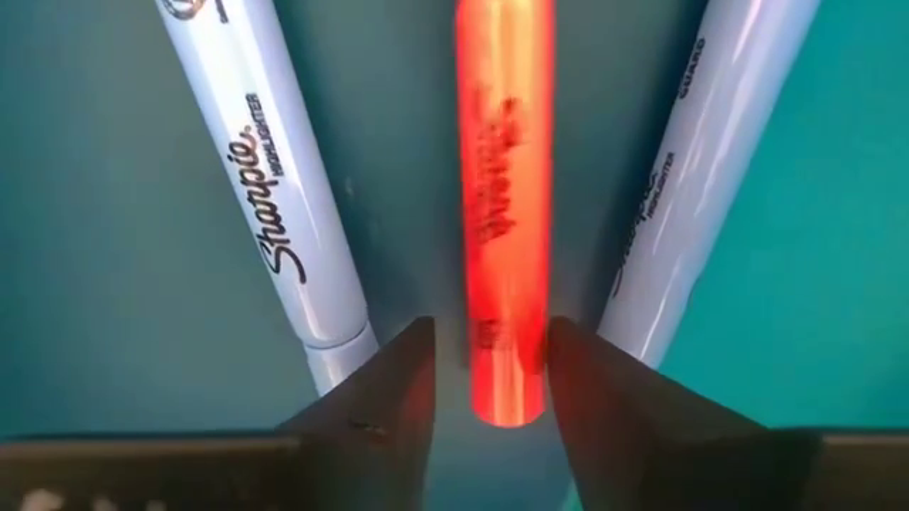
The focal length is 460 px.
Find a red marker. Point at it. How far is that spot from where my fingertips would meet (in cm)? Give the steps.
Where the fingertips would meet: pixel (495, 336), depth ≈ 10.9 cm
Red marker: pixel (504, 200), depth ≈ 8.7 cm
Forward = object depth - fingertip depth = 8.7 - 10.9 = -2.2 cm
Right of the fingertips ≈ 0.0 cm
Down from the fingertips ≈ -2.9 cm
Total distance = √(forward² + right² + down²) = √((-2.2)² + 0.0² + (-2.9)²) = 3.6 cm
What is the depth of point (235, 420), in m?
0.126
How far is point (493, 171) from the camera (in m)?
0.085
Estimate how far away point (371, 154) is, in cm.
10.1
